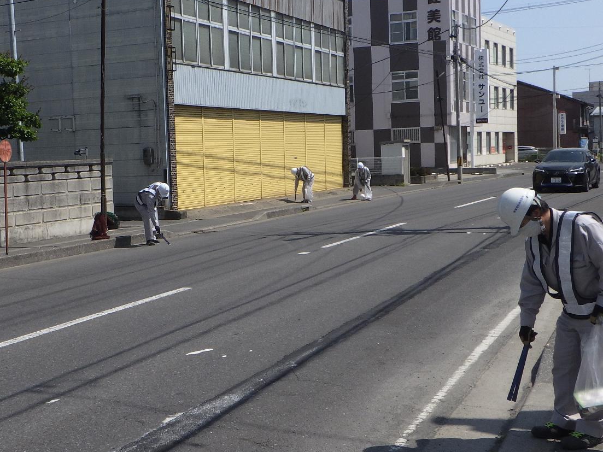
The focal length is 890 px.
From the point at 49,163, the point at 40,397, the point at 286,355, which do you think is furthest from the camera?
the point at 49,163

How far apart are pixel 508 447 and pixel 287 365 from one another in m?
2.58

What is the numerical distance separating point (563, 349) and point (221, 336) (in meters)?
4.13

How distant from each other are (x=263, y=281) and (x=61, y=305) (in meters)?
3.04

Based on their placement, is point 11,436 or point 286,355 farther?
point 286,355

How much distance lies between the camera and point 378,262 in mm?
14732

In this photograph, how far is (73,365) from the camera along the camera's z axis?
25.3ft

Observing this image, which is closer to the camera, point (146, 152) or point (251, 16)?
point (146, 152)

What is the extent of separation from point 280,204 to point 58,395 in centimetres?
2636

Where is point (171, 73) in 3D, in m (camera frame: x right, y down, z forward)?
(-4.09, -4.80, 27.81)

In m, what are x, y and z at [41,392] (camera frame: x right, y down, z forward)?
(-2.04, 1.30, 6.83)

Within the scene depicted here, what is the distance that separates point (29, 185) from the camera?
64.4ft

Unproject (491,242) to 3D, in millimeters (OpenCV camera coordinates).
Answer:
(3520, 316, 17054)

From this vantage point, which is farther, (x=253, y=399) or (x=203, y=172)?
(x=203, y=172)

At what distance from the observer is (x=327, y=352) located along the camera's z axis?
8.33 meters

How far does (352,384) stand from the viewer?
7.22 meters

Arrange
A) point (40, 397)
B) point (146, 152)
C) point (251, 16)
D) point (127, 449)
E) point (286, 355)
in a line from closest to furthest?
point (127, 449)
point (40, 397)
point (286, 355)
point (146, 152)
point (251, 16)

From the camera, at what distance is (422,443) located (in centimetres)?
585

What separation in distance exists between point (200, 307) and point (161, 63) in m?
18.4

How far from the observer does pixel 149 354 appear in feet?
26.7

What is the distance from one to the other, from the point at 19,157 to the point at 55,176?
944 cm

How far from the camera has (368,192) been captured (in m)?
35.5

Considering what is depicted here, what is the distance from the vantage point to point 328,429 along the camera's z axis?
606 cm
